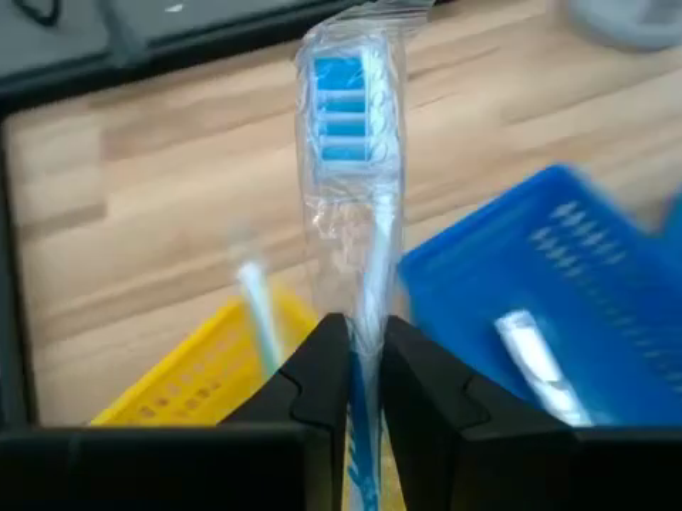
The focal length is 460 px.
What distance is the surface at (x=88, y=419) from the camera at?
Its depth is about 231 mm.
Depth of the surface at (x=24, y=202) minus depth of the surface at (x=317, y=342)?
Roughly 193 mm farther from the camera.
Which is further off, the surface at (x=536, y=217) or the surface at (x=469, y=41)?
The surface at (x=469, y=41), I'd say.
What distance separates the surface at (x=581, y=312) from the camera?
The camera is 265 mm from the surface at (x=581, y=312).
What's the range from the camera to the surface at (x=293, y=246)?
The surface at (x=293, y=246) sits about 281 mm away.
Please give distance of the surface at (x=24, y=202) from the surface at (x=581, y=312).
Just about 343 mm.
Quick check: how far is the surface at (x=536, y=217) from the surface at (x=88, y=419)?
Best guess: 265 mm.
